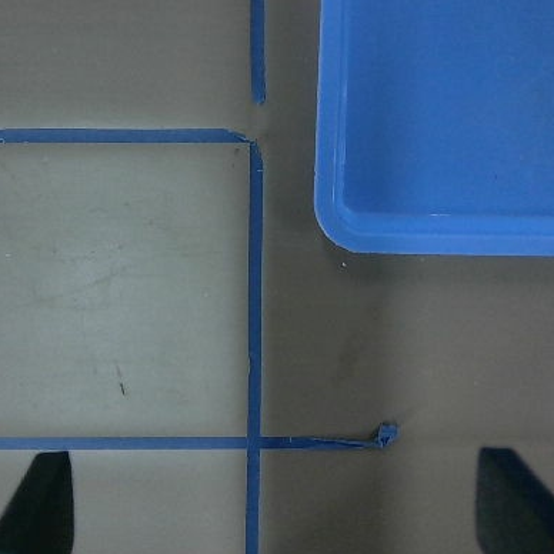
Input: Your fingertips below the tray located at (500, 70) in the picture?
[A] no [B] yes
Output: [B]
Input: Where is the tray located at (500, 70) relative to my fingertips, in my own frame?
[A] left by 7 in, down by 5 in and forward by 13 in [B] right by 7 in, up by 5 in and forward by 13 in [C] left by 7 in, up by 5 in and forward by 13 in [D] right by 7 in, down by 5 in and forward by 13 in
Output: [B]
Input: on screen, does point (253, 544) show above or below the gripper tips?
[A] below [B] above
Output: [A]
